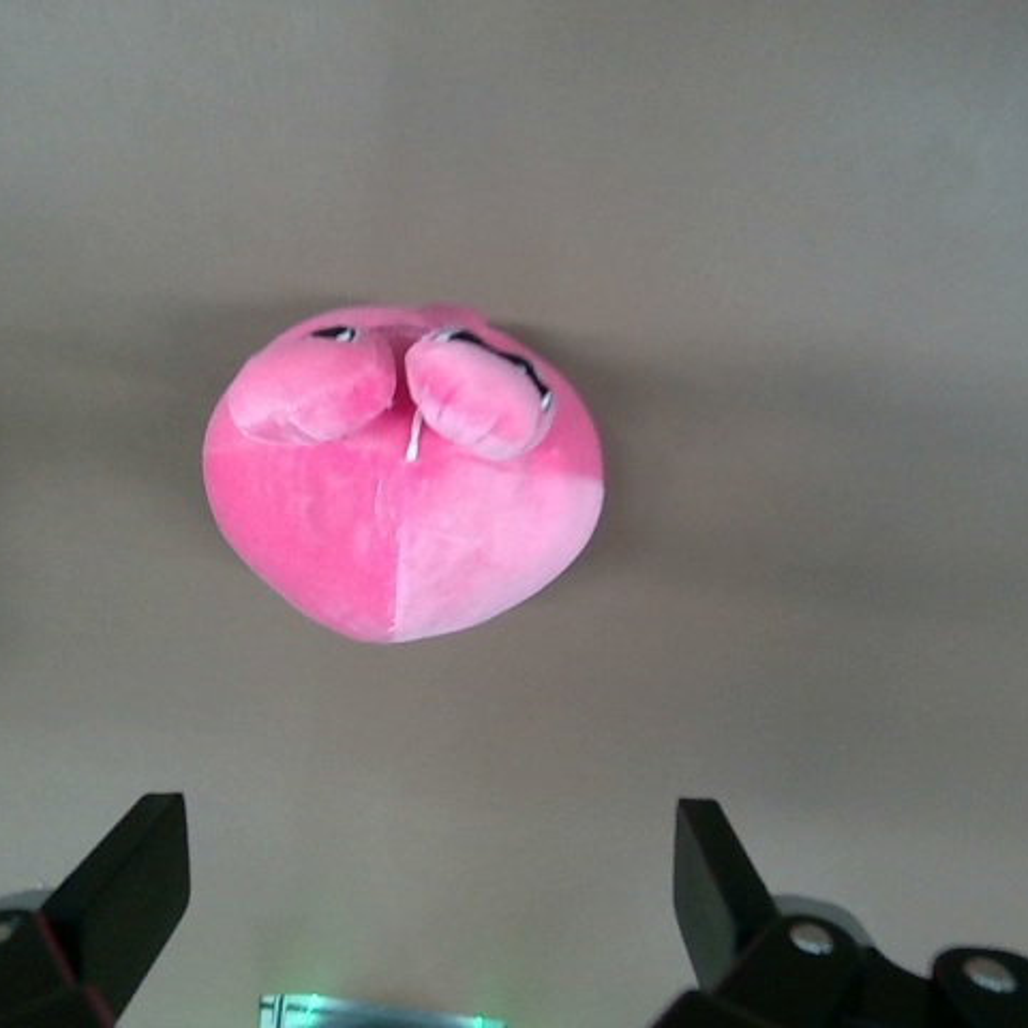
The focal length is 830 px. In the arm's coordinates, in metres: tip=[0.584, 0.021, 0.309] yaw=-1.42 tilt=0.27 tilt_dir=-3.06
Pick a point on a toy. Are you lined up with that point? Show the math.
Toy: at (407, 472)
Where the gripper would land: (471, 497)
Error right in the picture ~ -0.024 m
Error up in the picture ~ 0.013 m
Picture right, in the arm's axes = (cos(yaw), sin(yaw)) = (cos(-1.42), sin(-1.42)) = (0.150, -0.989)
Picture up, in the arm's axes = (-sin(yaw), cos(yaw)) = (0.989, 0.150)
Move = error right * picture right + error up * picture up = -0.024 * (0.150, -0.989) + 0.013 * (0.989, 0.150) = (0.009, 0.026) m
Target = tip + move = (0.584, 0.021) + (0.009, 0.026) = (0.593, 0.047) m
Distance to move = sqrt(0.009**2 + 0.026**2) = 0.028 m
Lined up (within 0.02 m)? 0.028 >= 0.02, so no
